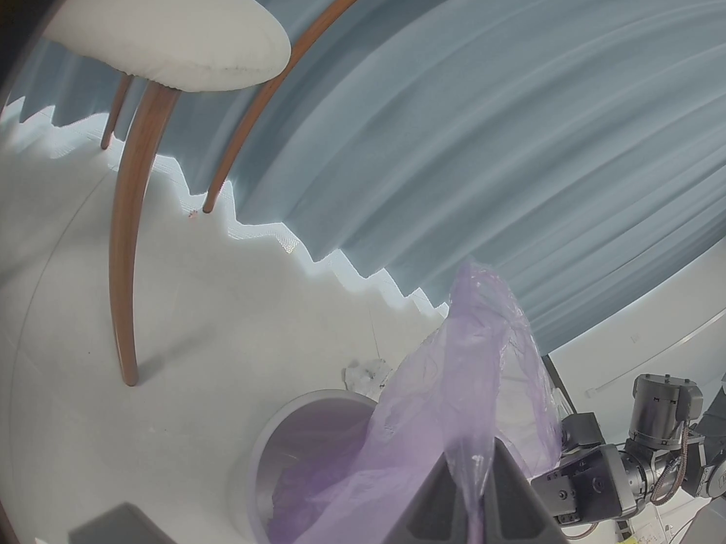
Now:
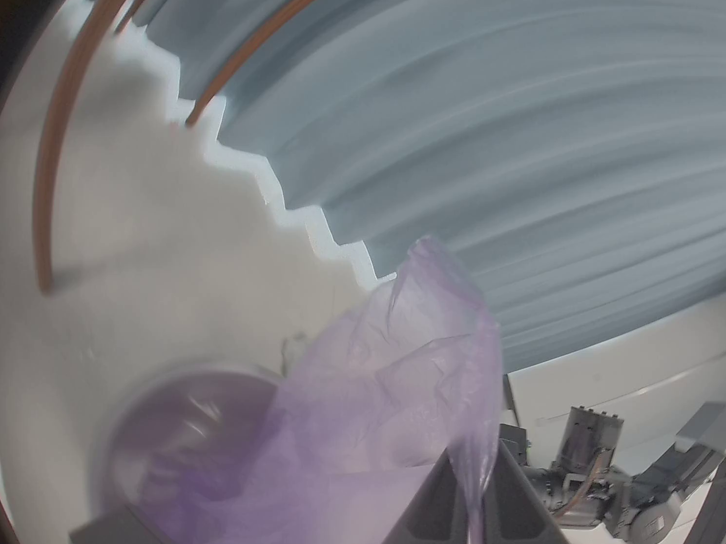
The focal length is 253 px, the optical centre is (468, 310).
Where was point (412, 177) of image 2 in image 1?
[412, 204]
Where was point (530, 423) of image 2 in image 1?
[579, 396]
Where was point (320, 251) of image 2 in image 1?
[349, 287]
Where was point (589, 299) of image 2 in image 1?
[605, 264]
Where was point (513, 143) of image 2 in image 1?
[490, 149]
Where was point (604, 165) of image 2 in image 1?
[581, 141]
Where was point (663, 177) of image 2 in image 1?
[641, 136]
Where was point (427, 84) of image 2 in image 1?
[401, 124]
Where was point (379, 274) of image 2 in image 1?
[405, 292]
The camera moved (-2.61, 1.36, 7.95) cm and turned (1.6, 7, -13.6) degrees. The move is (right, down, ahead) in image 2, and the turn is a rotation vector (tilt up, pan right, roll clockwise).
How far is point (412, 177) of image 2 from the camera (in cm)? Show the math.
Same point in image 1: (412, 204)
Lens distortion: too large to triangulate
Depth ≈ 58.2 cm
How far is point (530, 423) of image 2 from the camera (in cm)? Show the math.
Same point in image 1: (579, 396)
Lens distortion: too large to triangulate
Depth ≈ 245.0 cm
